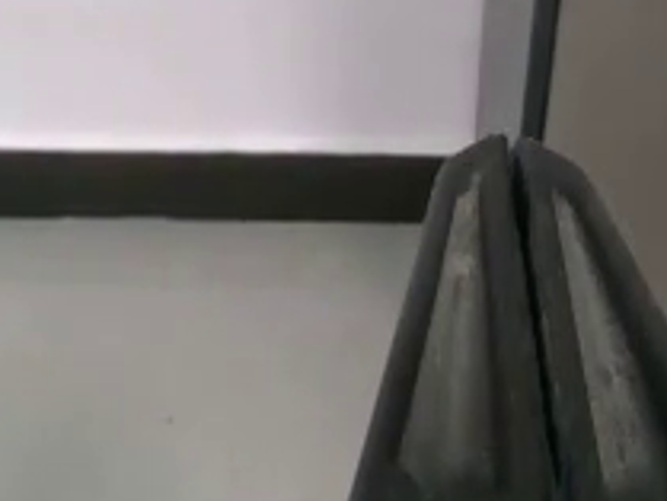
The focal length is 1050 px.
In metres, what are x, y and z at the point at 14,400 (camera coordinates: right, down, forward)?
(-0.170, 0.080, 0.583)

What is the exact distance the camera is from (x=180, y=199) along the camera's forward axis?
2.180 feet

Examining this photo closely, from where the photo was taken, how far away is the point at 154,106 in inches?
24.73

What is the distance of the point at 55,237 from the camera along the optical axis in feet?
2.17

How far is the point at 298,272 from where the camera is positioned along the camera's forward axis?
25.07 inches

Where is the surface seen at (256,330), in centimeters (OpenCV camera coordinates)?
(-4.2, 4.5, 60.6)

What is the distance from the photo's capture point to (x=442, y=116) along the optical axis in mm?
622

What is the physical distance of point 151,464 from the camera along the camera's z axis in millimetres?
551

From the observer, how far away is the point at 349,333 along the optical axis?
0.60 metres

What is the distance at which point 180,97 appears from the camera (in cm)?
62.4

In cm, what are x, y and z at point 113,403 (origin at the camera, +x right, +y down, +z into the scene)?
(-11.7, 8.2, 57.7)

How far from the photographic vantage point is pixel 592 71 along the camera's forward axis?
0.35 meters
